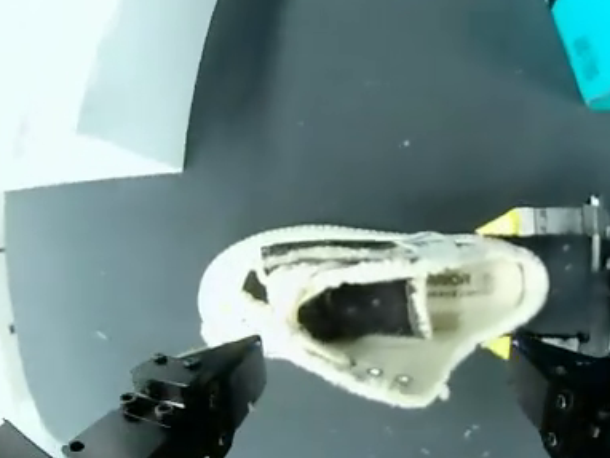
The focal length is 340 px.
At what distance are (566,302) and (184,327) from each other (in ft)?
1.173

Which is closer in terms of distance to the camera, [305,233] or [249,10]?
[305,233]

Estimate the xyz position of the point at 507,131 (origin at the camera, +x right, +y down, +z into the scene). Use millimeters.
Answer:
(174, -88, 250)

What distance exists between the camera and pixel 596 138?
230mm

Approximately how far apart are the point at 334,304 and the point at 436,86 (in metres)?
0.205

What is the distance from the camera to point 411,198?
0.871ft

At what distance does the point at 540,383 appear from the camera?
0.066m

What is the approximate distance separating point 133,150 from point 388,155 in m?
0.206

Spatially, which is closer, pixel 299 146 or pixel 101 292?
pixel 299 146

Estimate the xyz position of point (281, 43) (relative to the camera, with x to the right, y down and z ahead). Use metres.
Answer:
(-0.031, -0.177, 0.293)

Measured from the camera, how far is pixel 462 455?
0.248m

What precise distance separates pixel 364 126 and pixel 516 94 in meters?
0.148

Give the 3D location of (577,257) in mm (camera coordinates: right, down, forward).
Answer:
(243, 28, 232)

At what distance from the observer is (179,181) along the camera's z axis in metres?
0.305

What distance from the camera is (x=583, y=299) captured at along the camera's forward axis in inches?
9.01

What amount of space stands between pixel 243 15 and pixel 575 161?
36.7cm

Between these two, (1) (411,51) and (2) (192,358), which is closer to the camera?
(2) (192,358)

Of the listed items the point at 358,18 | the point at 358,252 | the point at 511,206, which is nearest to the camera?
the point at 358,252

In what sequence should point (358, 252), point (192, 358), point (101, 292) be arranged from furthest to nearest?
1. point (101, 292)
2. point (358, 252)
3. point (192, 358)

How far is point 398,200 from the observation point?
268 millimetres

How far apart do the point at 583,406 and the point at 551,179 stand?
0.263 m

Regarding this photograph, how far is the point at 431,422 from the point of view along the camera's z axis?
255mm

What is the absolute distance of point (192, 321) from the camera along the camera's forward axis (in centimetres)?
29.9
